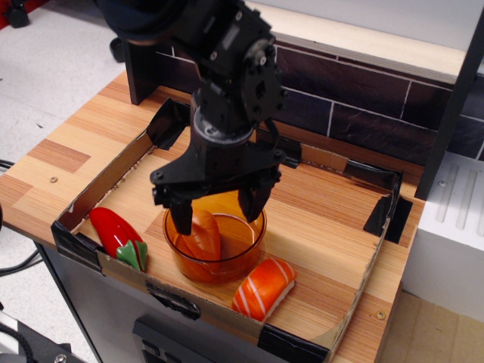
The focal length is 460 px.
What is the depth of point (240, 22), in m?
0.224
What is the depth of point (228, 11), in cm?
22.4
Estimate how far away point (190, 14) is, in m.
0.185
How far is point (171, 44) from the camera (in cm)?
21.0
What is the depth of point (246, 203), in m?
0.385
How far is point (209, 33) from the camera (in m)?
0.222
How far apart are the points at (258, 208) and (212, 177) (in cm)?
6.3
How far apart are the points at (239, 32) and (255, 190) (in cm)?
15.3
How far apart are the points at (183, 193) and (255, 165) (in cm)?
5.7
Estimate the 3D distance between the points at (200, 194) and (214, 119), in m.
0.078
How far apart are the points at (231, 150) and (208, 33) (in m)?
0.104
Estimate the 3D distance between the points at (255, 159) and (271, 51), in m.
0.109
